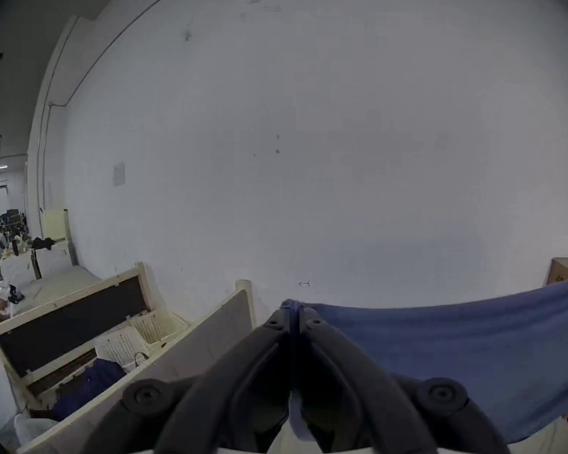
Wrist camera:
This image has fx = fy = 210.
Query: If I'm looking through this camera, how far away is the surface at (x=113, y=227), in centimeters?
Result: 141.6 cm
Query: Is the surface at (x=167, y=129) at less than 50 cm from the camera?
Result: no
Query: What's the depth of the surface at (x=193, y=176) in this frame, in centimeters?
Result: 96.1 cm
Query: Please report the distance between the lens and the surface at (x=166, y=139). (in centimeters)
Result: 99.6 cm
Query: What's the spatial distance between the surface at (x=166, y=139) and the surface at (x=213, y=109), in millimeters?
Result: 364 mm
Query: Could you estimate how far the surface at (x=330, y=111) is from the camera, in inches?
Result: 26.8 in
